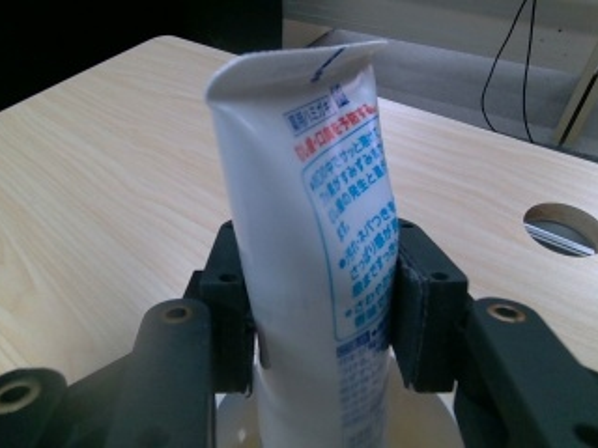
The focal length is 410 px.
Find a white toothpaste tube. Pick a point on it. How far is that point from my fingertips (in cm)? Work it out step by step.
Where the fingertips would meet: pixel (311, 247), depth ≈ 11.2 cm
White toothpaste tube: pixel (290, 98), depth ≈ 6.7 cm
Ahead = object depth - fingertip depth = 6.7 - 11.2 = -4.5 cm
Right of the fingertips ≈ -0.7 cm
Down from the fingertips ≈ -2.7 cm
Distance = √(ahead² + right² + down²) = √((-4.5)² + (-0.7)² + (-2.7)²) = 5.3 cm
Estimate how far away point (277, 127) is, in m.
0.066
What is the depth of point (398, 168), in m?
0.334
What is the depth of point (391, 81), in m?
1.543
